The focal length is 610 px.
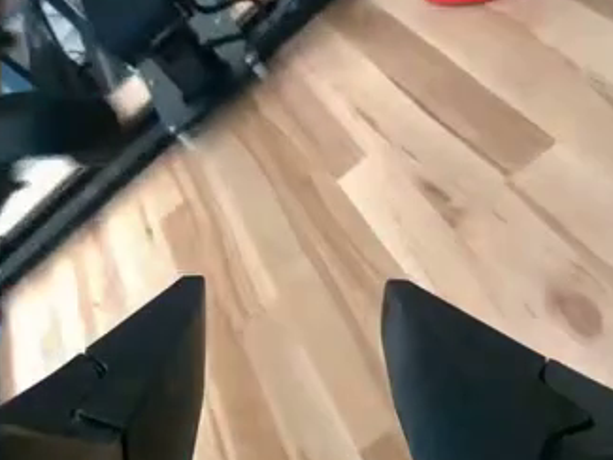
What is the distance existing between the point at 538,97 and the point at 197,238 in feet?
1.008

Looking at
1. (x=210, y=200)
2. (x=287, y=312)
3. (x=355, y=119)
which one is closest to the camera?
(x=287, y=312)

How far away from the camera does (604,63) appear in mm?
428

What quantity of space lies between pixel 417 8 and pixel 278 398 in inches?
14.21

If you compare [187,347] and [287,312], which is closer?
[187,347]

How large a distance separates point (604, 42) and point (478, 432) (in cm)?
43.1

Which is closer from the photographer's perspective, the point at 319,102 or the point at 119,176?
the point at 319,102

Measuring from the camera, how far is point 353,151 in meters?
0.512

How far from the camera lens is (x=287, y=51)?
0.628 metres

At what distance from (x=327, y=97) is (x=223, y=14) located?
17.3cm

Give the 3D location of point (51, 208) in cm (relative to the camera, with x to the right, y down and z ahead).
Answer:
(-30.6, -2.6, 70.6)

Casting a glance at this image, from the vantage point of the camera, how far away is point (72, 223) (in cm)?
67.8

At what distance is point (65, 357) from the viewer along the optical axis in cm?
58.3

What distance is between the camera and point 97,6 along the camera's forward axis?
1.756ft

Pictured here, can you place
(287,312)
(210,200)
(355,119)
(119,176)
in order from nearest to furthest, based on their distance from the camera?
(287,312), (355,119), (210,200), (119,176)

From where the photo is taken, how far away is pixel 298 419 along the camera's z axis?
0.418 m

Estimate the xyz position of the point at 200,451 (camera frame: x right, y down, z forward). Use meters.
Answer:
(-0.079, 0.163, 0.448)

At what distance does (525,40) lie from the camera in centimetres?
47.3

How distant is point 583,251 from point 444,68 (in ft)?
0.654

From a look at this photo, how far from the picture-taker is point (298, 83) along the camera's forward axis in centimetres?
59.4

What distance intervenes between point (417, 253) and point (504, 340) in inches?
13.89

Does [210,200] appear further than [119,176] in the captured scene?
No

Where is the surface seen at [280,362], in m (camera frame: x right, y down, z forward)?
(-0.021, 0.097, 0.449)
